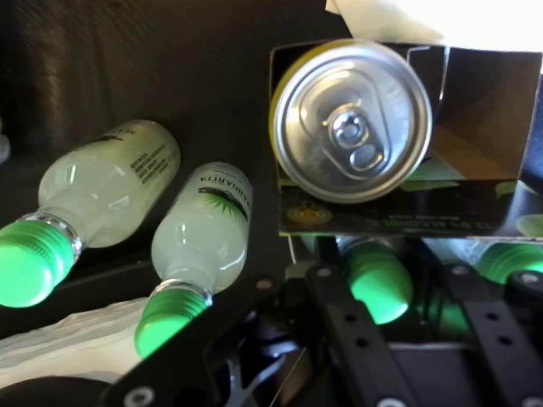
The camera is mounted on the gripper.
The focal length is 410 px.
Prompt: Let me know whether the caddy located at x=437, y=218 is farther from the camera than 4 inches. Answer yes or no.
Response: yes

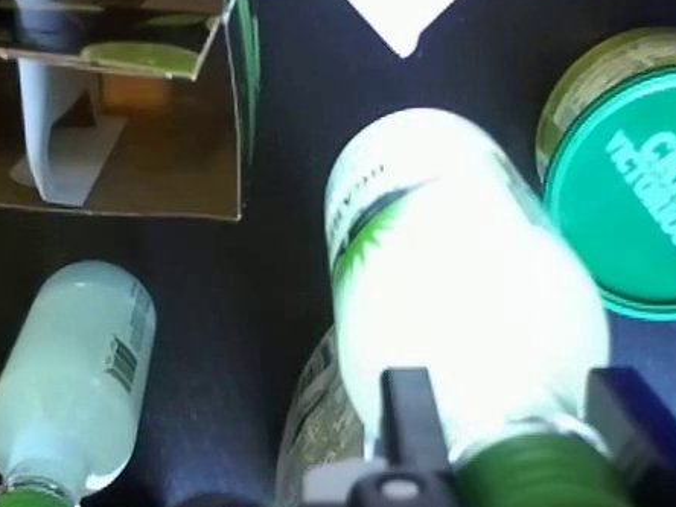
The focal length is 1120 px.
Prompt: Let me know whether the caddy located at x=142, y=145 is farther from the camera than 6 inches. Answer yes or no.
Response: yes

